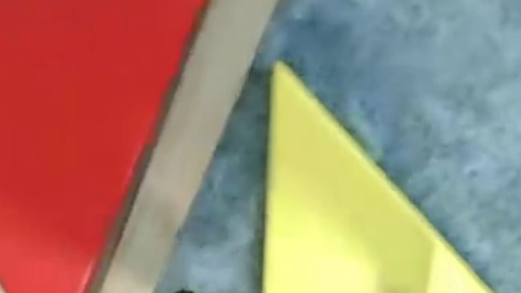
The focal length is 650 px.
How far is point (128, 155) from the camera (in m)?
0.115
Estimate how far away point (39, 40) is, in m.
0.108
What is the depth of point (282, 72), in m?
0.116
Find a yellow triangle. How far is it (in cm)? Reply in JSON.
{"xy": [359, 266], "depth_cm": 13.0}
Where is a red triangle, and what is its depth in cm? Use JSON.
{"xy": [29, 94], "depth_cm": 11.1}
